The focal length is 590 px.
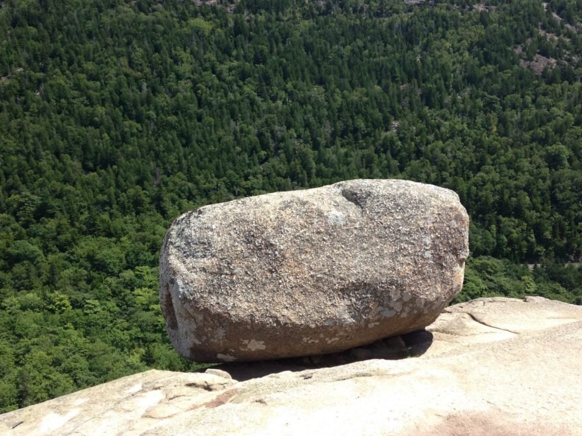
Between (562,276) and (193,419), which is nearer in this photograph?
(193,419)

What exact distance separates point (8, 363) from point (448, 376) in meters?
48.2

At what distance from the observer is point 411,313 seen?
54.5 feet

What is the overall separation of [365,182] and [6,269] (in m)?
75.4

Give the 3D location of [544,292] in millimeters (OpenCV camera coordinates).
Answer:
(30085, 8840, 69828)

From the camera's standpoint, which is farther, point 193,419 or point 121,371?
point 121,371

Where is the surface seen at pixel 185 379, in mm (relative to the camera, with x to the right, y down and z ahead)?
(-2663, 4079, 14939)

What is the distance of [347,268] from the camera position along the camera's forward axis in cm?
1596

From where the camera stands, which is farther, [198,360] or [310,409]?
[198,360]

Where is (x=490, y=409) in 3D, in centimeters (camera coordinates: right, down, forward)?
(405, 390, 1193)

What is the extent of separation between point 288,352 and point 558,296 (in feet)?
201

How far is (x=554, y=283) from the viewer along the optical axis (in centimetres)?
7459

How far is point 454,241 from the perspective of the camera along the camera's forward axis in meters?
16.7

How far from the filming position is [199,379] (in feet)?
49.0

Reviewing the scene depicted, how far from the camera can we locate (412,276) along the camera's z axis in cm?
1626

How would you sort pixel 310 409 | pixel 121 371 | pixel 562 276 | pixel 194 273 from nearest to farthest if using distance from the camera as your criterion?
pixel 310 409 < pixel 194 273 < pixel 121 371 < pixel 562 276

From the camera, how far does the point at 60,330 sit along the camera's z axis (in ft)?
198

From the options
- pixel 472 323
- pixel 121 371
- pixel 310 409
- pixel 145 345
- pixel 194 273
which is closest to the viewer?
pixel 310 409

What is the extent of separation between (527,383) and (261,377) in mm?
6398

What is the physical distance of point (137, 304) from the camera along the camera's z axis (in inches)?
2681

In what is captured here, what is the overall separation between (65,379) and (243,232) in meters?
37.2

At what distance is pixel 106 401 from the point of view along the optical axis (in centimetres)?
1444

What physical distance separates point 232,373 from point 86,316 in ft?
177
